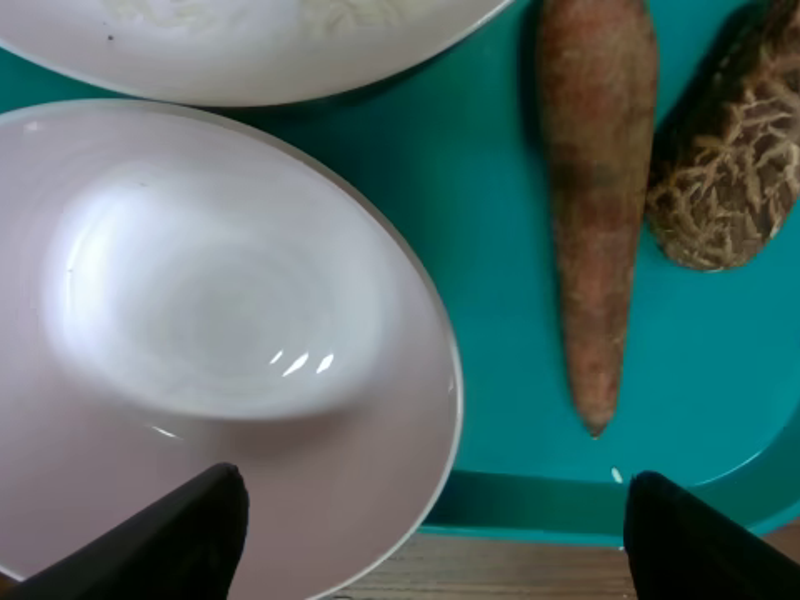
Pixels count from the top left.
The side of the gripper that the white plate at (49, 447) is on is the left.
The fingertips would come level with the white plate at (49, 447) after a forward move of 0.034 meters.
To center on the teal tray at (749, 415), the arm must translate right.
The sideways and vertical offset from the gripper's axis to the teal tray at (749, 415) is 0.104 meters right and 0.041 meters down.
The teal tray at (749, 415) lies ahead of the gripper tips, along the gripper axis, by 0.074 meters.
